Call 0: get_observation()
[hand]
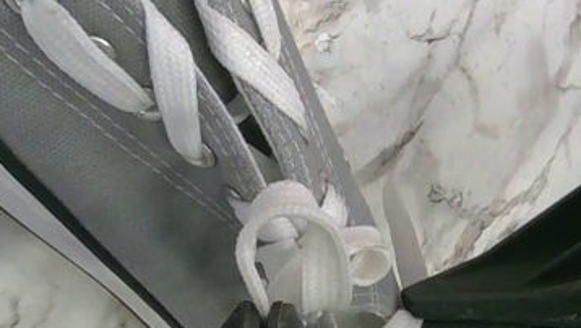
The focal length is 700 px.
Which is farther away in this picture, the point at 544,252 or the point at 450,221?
Looks like the point at 450,221.
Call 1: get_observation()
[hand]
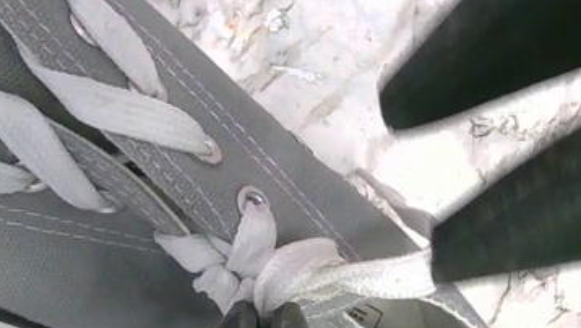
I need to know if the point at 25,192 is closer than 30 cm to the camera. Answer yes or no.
yes
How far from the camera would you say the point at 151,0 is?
Looks like 20.1 cm.
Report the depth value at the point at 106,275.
Roughly 15.8 cm from the viewpoint.
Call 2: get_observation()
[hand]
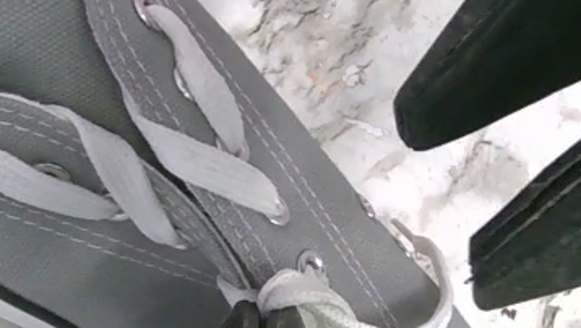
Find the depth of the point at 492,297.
Roughly 10.1 cm from the viewpoint.
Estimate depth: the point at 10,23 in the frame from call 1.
It's roughly 13.0 cm from the lens.
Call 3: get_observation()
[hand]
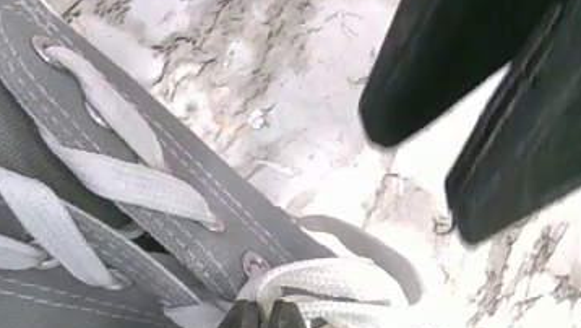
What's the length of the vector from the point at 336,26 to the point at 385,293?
14.0 cm
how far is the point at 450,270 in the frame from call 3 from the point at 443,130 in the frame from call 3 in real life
6.0 cm
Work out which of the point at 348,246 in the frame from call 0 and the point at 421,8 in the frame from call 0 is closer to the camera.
I'd say the point at 348,246 in the frame from call 0.
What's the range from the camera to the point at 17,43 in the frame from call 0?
Roughly 14.0 cm.
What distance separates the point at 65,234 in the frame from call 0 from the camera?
About 16.6 cm.
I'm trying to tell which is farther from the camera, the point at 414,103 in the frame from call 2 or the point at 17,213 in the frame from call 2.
The point at 17,213 in the frame from call 2, it's more distant.
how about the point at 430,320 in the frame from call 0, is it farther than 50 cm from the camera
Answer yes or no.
no
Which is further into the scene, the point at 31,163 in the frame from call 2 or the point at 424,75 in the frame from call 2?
That would be the point at 31,163 in the frame from call 2.
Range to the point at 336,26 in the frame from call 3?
27.2 cm or so.
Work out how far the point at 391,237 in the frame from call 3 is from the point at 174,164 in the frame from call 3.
Somewhere around 13.4 cm.
